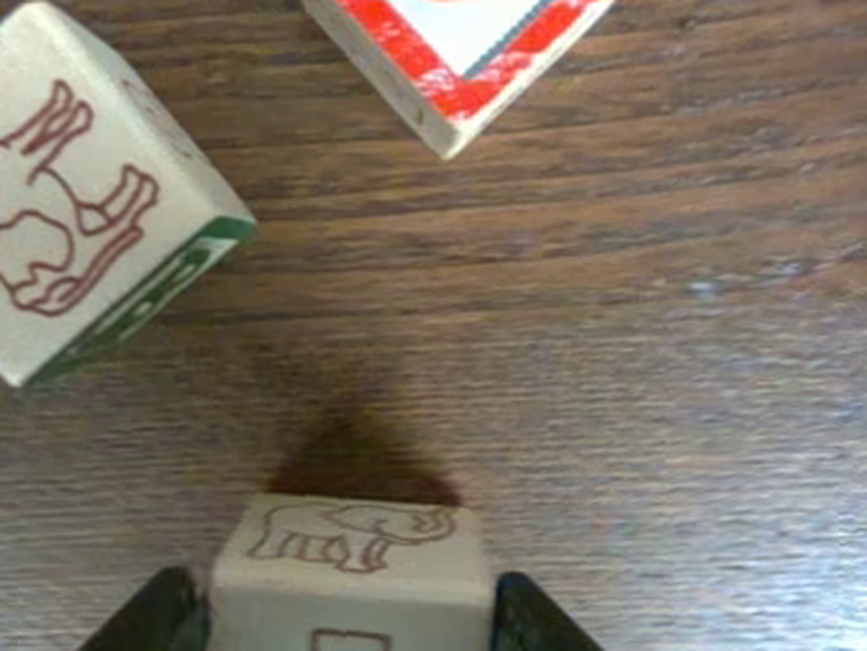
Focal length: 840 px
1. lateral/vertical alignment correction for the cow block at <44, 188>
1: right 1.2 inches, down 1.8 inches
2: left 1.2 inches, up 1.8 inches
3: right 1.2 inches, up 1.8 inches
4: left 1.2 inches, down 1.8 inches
2
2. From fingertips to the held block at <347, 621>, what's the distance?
0.3 inches
